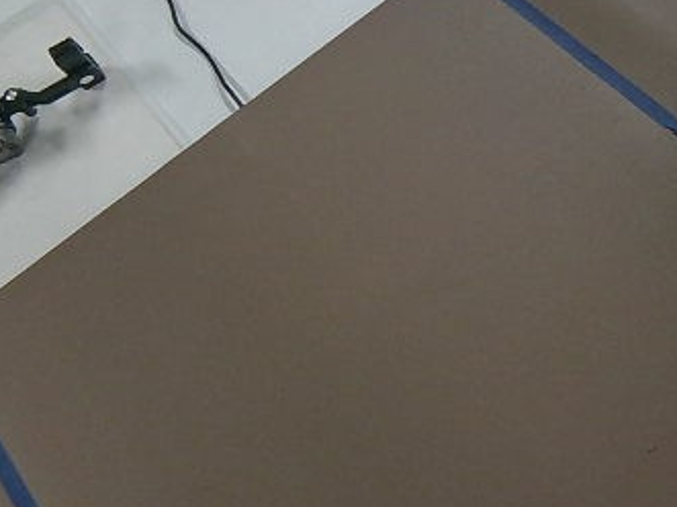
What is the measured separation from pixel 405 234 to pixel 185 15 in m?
0.36

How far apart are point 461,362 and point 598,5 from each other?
0.812 feet

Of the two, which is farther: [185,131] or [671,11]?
[185,131]

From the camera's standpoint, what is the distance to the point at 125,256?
0.58 m

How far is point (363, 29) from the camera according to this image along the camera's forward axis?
61.4 centimetres

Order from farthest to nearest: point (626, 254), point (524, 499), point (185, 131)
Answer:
point (185, 131) → point (626, 254) → point (524, 499)

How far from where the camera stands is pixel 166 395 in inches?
21.20

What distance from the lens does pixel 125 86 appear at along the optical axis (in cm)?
78.0

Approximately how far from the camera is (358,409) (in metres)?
0.51

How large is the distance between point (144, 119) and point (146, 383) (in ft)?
0.92

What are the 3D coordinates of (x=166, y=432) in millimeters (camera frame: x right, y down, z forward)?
(-90, 95, 530)

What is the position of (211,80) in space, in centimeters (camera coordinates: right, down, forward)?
(-9.9, -13.7, 76.2)

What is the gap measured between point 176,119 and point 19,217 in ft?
0.45

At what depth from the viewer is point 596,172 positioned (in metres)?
0.53

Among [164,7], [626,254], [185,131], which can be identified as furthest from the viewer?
[164,7]

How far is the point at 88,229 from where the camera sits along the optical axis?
0.60m

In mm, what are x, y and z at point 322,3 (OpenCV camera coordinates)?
(-14, -204, 772)

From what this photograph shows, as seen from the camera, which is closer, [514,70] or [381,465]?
[381,465]

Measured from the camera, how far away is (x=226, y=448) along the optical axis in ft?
1.70

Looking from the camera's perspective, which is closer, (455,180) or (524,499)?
(524,499)

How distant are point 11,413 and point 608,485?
326 millimetres

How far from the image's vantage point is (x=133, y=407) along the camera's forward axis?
0.54 metres

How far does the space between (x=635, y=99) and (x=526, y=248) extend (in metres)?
0.12
